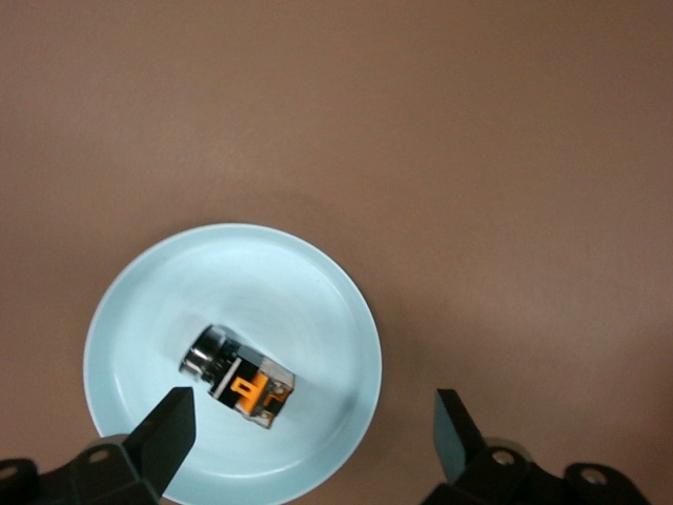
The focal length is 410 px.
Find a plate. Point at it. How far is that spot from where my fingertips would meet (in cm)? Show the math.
Where the fingertips would meet: pixel (314, 411), depth: about 16.4 cm
Plate: pixel (253, 279), depth: about 27.1 cm
Forward = object depth - fingertip depth = 27.1 - 16.4 = 10.7 cm
Right of the fingertips: about -4.7 cm
Down from the fingertips: about -4.7 cm
Distance = sqrt(forward^2 + right^2 + down^2) = sqrt(10.7^2 + (-4.7)^2 + (-4.7)^2) = 12.6 cm
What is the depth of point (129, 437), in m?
0.117
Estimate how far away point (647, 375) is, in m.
0.301
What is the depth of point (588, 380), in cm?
29.7
